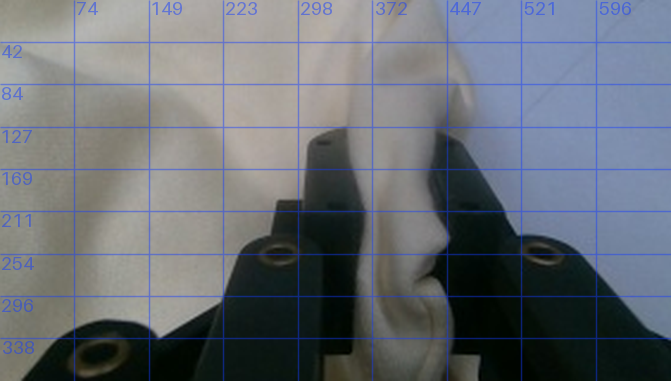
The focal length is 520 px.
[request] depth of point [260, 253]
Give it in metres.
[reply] 0.075
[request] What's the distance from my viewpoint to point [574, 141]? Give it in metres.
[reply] 0.136
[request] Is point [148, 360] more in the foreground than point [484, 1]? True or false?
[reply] true
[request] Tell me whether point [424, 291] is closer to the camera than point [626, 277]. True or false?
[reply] true
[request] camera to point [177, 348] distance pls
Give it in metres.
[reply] 0.067
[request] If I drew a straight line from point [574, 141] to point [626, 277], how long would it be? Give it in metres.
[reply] 0.038
